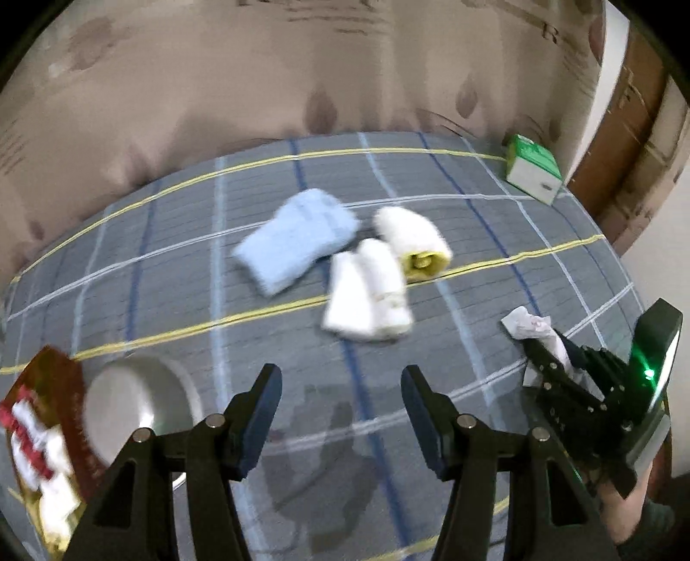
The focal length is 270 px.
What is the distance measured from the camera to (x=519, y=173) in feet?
1.06

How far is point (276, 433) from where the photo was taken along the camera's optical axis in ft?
0.55

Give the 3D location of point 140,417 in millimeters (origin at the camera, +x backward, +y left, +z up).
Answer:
(-130, 138, -83)

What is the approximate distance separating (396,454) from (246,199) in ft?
0.98

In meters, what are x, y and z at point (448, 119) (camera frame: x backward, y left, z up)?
(-0.365, -0.192, 0.317)

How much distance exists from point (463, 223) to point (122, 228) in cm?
44.7

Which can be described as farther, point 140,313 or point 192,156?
point 192,156

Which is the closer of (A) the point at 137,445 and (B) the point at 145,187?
(A) the point at 137,445

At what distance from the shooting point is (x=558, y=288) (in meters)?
0.24

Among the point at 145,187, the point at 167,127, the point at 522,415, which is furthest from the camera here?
the point at 145,187

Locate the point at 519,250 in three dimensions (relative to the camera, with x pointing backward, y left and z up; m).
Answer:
(-0.268, -0.221, 0.058)

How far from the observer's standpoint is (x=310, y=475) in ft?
0.50

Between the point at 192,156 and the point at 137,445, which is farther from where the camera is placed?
the point at 192,156

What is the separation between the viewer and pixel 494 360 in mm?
201

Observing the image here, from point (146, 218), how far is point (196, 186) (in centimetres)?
8.1

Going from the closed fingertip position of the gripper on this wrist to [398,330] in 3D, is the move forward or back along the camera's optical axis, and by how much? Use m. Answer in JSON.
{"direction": "forward", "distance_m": 0.053}

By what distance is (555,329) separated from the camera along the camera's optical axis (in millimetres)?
202

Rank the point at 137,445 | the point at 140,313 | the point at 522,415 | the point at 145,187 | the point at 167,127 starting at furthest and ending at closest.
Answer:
the point at 145,187, the point at 167,127, the point at 140,313, the point at 522,415, the point at 137,445

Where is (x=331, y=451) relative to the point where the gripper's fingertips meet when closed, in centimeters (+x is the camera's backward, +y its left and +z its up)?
(-3.3, 0.6, -7.3)

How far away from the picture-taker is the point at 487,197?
316 millimetres

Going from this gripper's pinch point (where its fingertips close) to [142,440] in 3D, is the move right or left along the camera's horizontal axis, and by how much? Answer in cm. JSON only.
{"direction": "left", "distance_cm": 6.2}

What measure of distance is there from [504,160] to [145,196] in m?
0.62

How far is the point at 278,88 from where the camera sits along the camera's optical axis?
262mm

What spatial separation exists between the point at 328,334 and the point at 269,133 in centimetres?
30.2

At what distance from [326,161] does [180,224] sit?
204 millimetres

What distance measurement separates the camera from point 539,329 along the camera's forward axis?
0.19 meters

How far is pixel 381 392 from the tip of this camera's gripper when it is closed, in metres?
0.07
